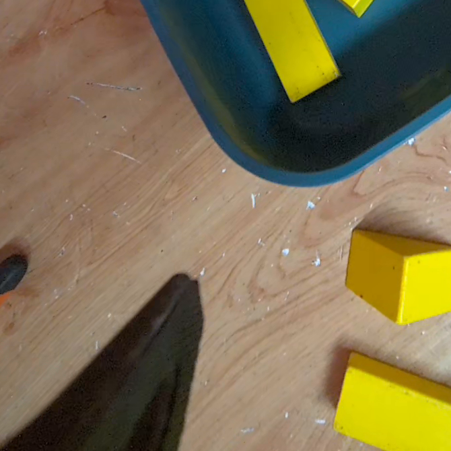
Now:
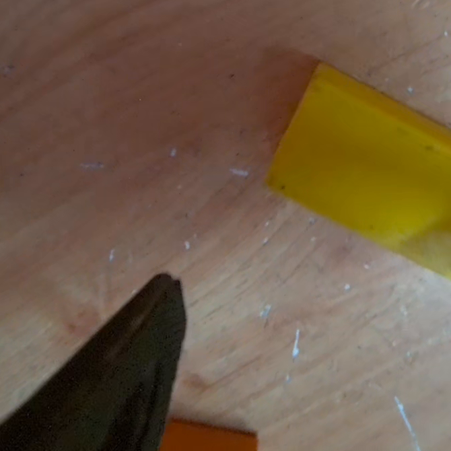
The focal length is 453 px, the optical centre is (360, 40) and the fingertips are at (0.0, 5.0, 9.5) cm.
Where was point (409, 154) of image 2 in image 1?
[398, 399]
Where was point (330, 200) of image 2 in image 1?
[367, 433]
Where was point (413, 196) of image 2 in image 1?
[405, 424]
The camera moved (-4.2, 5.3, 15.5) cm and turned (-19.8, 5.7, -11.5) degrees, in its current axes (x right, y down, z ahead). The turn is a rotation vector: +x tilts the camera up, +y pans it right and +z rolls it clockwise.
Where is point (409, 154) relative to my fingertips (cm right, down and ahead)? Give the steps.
In image 1: (398, 399)
Lens distortion: small
Without the rotation = (398, 399) rotated by (19.8, -5.7, 11.5) degrees = (304, 190)
Parallax in x = 304 - 409 = -105 px
Pixels from centre = 304 - 360 = -56 px
Depth = (focal length * move right - pixels from centre * move ahead) / parallax = (453 * (-4.2) - (-56) * 15.5) / (-105) = (-1902.6 - (-868)) / (-105) = -1034.6 / (-105) = 9.9 cm
Right of the camera ~ 1.1 cm
Down from the camera ~ 2.3 cm
From the fingertips = (right, down, depth) - fingertips = (1.1, 2.3, 9.9) - (0.0, 5.0, 9.5) = (1.1, -2.7, 0.4) cm
Is that point where the fingertips would close? no
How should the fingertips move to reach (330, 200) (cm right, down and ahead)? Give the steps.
In image 1: (367, 433)
Lens distortion: small, but non-square pixels can throw off triangulation
Depth ~ 10.9 cm
Right of the camera ~ -0.7 cm
Down from the camera ~ 3.6 cm
From the fingertips = (right, down, depth) - fingertips = (-0.7, 3.6, 10.9) - (0.0, 5.0, 9.5) = (-0.7, -1.4, 1.4) cm
Is that point where the fingertips would close? no
